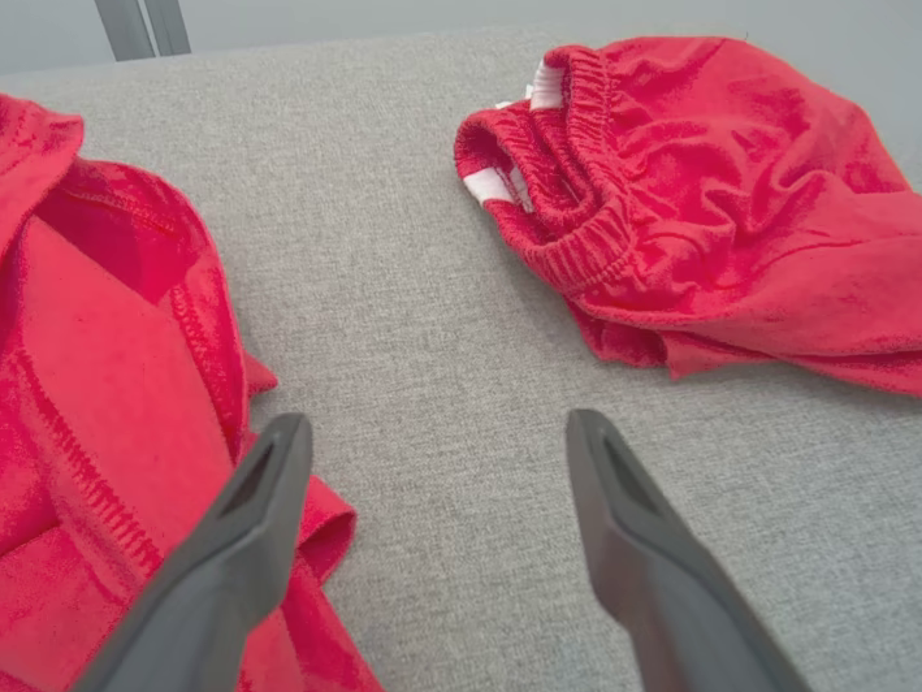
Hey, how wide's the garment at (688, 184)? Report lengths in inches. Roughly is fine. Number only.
7

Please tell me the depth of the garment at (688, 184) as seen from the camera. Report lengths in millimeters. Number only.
223

